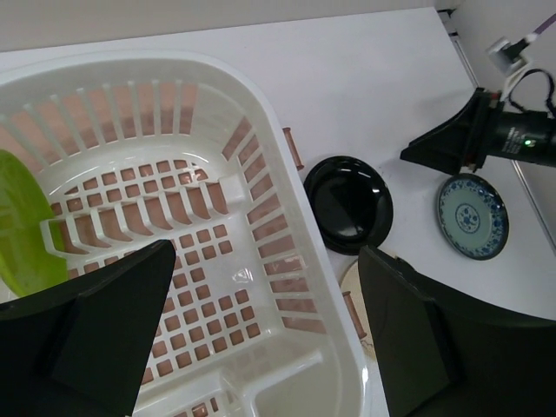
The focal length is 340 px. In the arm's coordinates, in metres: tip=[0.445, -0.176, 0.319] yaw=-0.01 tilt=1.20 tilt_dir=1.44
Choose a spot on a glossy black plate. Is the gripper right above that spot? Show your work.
Glossy black plate: at (350, 199)
Going straight down, the gripper lands at: (199, 291)
Offset right in the picture ≈ 0.213 m
Offset up in the picture ≈ 0.142 m
Picture right, in the arm's axes = (cos(yaw), sin(yaw)) = (cos(-0.01), sin(-0.01)) = (1.000, -0.010)
Picture up, in the arm's axes = (-sin(yaw), cos(yaw)) = (0.010, 1.000)
Move = offset right × picture right + offset up × picture up = 0.213 × (1.000, -0.010) + 0.142 × (0.010, 1.000) = (0.214, 0.140) m
Target = tip + move = (0.445, -0.176) + (0.214, 0.140) = (0.659, -0.036) m
Distance to move = √(0.214² + 0.140²) = 0.256 m
Lined up (within 0.02 m)? 0.256 ≥ 0.02, so no
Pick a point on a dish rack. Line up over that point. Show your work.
Dish rack: at (145, 147)
Going straight down, the gripper lands at: (199, 291)
Offset right in the picture ≈ -0.082 m
Offset up in the picture ≈ 0.173 m
Picture right, in the arm's axes = (cos(yaw), sin(yaw)) = (cos(-0.01), sin(-0.01)) = (1.000, -0.010)
Picture up, in the arm's axes = (-sin(yaw), cos(yaw)) = (0.010, 1.000)
Move = offset right × picture right + offset up × picture up = -0.082 × (1.000, -0.010) + 0.173 × (0.010, 1.000) = (-0.080, 0.174) m
Target = tip + move = (0.445, -0.176) + (-0.080, 0.174) = (0.365, -0.002) m
Distance to move = √((-0.080)² + 0.174²) = 0.192 m
Lined up to begin with (within 0.02 m)? 0.192 ≥ 0.02, so no
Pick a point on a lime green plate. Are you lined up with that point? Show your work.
Lime green plate: at (29, 269)
Going straight down, the gripper lands at: (199, 291)
Offset right in the picture ≈ -0.152 m
Offset up in the picture ≈ 0.006 m
Picture right, in the arm's axes = (cos(yaw), sin(yaw)) = (cos(-0.01), sin(-0.01)) = (1.000, -0.010)
Picture up, in the arm's axes = (-sin(yaw), cos(yaw)) = (0.010, 1.000)
Move = offset right × picture right + offset up × picture up = -0.152 × (1.000, -0.010) + 0.006 × (0.010, 1.000) = (-0.152, 0.008) m
Target = tip + move = (0.445, -0.176) + (-0.152, 0.008) = (0.293, -0.168) m
Distance to move = √((-0.152)² + 0.008²) = 0.152 m
Lined up (within 0.02 m)? 0.152 ≥ 0.02, so no
